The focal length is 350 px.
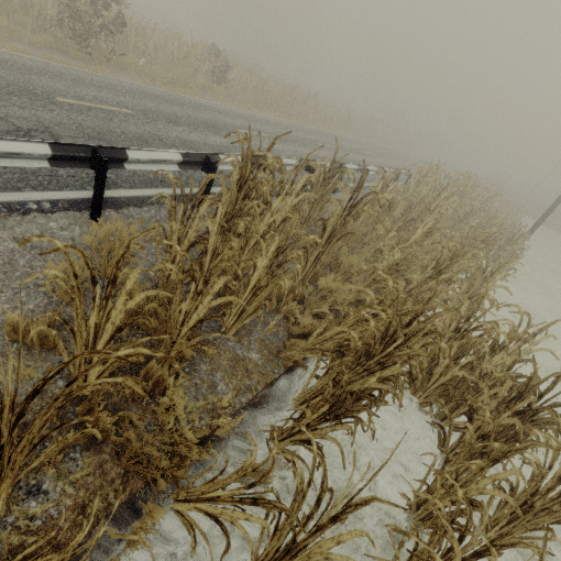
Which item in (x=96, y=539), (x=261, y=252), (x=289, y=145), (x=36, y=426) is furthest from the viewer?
(x=289, y=145)

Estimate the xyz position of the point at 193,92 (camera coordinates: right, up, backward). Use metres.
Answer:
(-3.78, 8.08, -15.53)

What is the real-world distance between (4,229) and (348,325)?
13.3 feet

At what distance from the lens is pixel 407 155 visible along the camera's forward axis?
33695 millimetres

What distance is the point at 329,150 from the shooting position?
16813 mm

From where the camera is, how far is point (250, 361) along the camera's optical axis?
4.01m

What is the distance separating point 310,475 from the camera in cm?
210

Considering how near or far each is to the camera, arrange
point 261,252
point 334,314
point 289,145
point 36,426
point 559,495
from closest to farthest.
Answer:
point 36,426
point 559,495
point 261,252
point 334,314
point 289,145

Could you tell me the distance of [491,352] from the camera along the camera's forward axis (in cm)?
452

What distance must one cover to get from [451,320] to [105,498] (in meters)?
4.13

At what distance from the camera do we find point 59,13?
1298cm

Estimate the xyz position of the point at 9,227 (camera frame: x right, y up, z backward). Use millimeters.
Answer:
(-3122, 608, -4107)

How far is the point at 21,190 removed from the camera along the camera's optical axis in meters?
4.54

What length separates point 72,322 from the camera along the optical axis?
11.1 ft

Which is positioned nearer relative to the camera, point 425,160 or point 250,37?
point 425,160

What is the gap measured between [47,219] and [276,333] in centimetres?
323

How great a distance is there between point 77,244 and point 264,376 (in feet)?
9.21

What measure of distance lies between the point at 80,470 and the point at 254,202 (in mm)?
2828

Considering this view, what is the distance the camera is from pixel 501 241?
13654 millimetres

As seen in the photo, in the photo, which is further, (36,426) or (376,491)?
(376,491)

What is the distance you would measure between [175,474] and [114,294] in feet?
7.30

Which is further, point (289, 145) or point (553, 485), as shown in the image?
point (289, 145)
